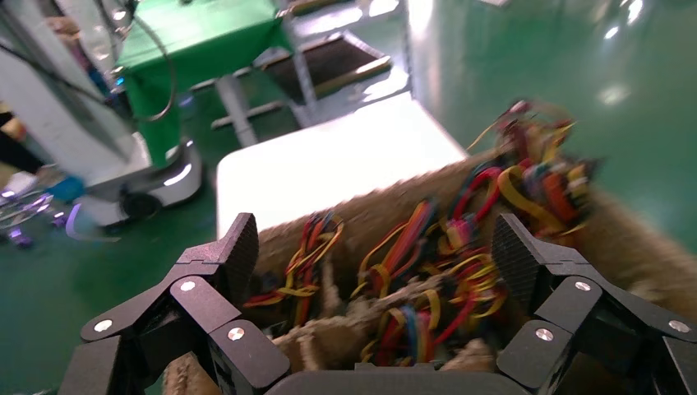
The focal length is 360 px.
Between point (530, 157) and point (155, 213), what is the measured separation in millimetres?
2051

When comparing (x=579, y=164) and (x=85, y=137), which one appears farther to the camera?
(x=85, y=137)

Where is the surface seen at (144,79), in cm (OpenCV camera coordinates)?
(-70.8, -41.7, 121.5)

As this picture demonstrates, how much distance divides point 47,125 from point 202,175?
2.513 ft

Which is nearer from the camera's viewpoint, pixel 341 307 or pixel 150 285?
pixel 341 307

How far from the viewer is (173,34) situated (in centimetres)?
131.0

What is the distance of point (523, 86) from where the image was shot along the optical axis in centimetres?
225.3

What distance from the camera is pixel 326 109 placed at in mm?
1604

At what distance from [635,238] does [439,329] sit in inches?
6.90

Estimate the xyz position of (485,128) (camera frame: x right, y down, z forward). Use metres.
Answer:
(0.751, -0.409, 2.009)

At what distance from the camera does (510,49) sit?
2.631 metres

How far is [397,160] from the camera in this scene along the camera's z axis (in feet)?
2.759

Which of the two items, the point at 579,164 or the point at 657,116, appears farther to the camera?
the point at 657,116

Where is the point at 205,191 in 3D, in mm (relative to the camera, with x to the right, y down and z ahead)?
(-833, -59, 2046)

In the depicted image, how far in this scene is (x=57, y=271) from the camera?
71.82 inches

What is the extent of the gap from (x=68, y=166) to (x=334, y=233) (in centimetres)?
189.2

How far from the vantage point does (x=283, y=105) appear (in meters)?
2.538

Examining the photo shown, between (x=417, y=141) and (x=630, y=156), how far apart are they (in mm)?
1380

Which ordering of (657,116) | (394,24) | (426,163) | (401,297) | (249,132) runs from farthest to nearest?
(394,24) > (657,116) > (249,132) > (426,163) > (401,297)

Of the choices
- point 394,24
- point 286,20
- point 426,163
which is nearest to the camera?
point 426,163

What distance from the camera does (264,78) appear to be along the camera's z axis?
118.10 inches

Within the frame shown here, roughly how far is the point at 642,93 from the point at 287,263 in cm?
242.4

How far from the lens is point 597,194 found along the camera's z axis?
316mm
